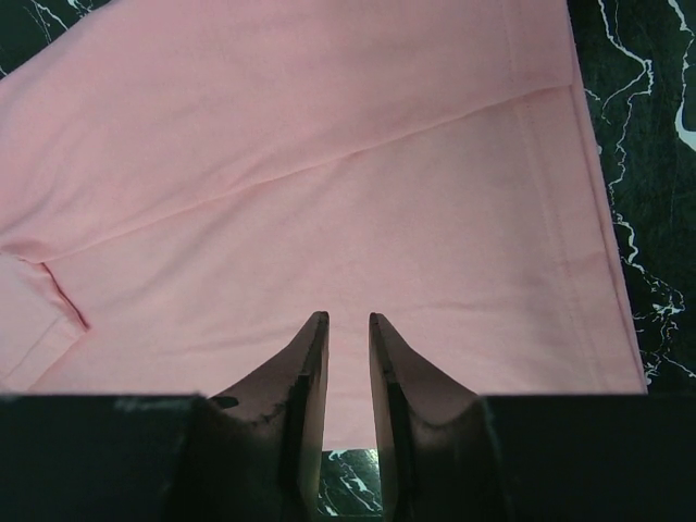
Which is nearer in depth, pixel [668, 301] or pixel [185, 202]? Return JSON. Answer: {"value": "pixel [668, 301]"}
Pixel [264, 231] and pixel [641, 231]: distance? Report lengths in inches. A rough figure will do. Return JSON. Answer: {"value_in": 8}
Distance between pixel [288, 243] and pixel [668, 301] please
Report lengths in inches. A rough figure will do. Return JSON. Answer: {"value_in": 8}
What's the length of the vector from pixel [185, 202] to pixel [474, 286]? Report lengths in inches. A rough figure will do. Return JSON. Answer: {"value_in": 7}
